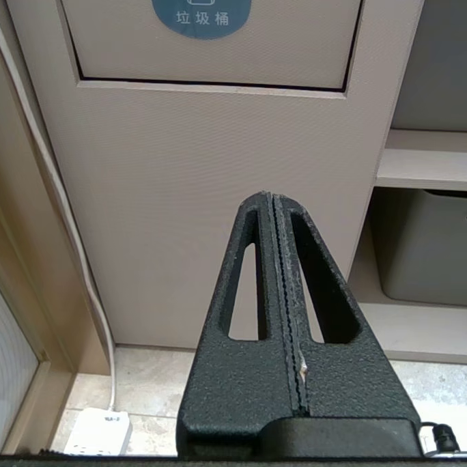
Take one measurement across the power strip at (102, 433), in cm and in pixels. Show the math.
Physical size ≈ 10.8 cm
Edges: (71, 429), (130, 437)
Size in pixels = √((130 - 71)² + (437 - 429)²) = 60 px
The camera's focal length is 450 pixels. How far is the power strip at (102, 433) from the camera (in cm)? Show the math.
Distance = focal length × physical size / size in pixels = 450 × 10.8 / 60 = 81.0 cm
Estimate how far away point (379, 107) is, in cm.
49.0
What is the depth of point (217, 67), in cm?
49.1
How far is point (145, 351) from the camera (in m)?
0.876
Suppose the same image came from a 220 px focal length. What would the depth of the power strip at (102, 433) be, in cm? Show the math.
Distance = focal length × physical size / size in pixels = 220 × 10.8 / 60 = 39.6 cm
